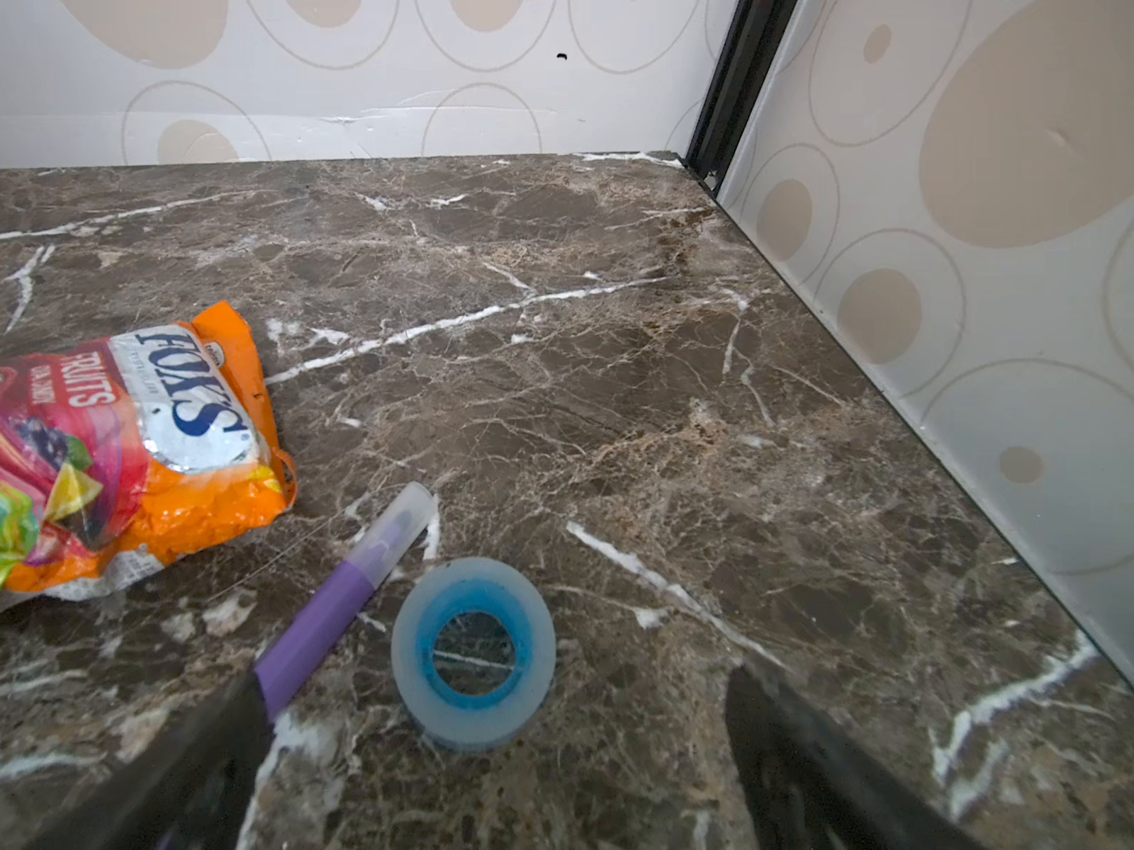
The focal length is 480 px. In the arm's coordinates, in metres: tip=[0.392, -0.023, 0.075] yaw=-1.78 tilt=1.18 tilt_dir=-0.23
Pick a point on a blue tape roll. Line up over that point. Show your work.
Blue tape roll: pixel (473, 653)
Going straight down, the gripper lands at: (491, 739)
Offset right in the picture ≈ -0.005 m
Offset up in the picture ≈ 0.025 m
Picture right, in the arm's axes = (cos(yaw), sin(yaw)) = (cos(-1.78), sin(-1.78)) = (-0.208, -0.978)
Picture up, in the arm's axes = (-sin(yaw), cos(yaw)) = (0.978, -0.208)
Move = offset right × picture right + offset up × picture up = -0.005 × (-0.208, -0.978) + 0.025 × (0.978, -0.208) = (0.025, 0.000) m
New position = tip + move = (0.392, -0.023) + (0.025, 0.000) = (0.417, -0.023) m
Length of the move = √(0.025² + 0.000²) = 0.025 m
Already lined up (within 0.02 m)? 0.025 ≥ 0.02, so no
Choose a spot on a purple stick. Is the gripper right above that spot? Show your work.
Purple stick: pixel (328, 618)
Going straight down, the gripper lands at: (491, 739)
Offset right in the picture ≈ -0.053 m
Offset up in the picture ≈ 0.031 m
Picture right, in the arm's axes = (cos(yaw), sin(yaw)) = (cos(-1.78), sin(-1.78)) = (-0.208, -0.978)
Picture up, in the arm's axes = (-sin(yaw), cos(yaw)) = (0.978, -0.208)
Move = offset right × picture right + offset up × picture up = -0.053 × (-0.208, -0.978) + 0.031 × (0.978, -0.208) = (0.041, 0.045) m
New position = tip + move = (0.392, -0.023) + (0.041, 0.045) = (0.433, 0.022) m
Length of the move = √(0.041² + 0.045²) = 0.061 m
Lined up (within 0.02 m)? 0.061 ≥ 0.02, so no
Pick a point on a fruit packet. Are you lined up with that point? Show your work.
Fruit packet: pixel (41, 455)
Going straight down, the gripper lands at: (491, 739)
Offset right in the picture ≈ -0.131 m
Offset up in the picture ≈ 0.056 m
Picture right, in the arm's axes = (cos(yaw), sin(yaw)) = (cos(-1.78), sin(-1.78)) = (-0.208, -0.978)
Picture up, in the arm's axes = (-sin(yaw), cos(yaw)) = (0.978, -0.208)
Move = offset right × picture right + offset up × picture up = -0.131 × (-0.208, -0.978) + 0.056 × (0.978, -0.208) = (0.082, 0.116) m
New position = tip + move = (0.392, -0.023) + (0.082, 0.116) = (0.474, 0.093) m
Length of the move = √(0.082² + 0.116²) = 0.142 m
Lined up (within 0.02 m)? 0.142 ≥ 0.02, so no
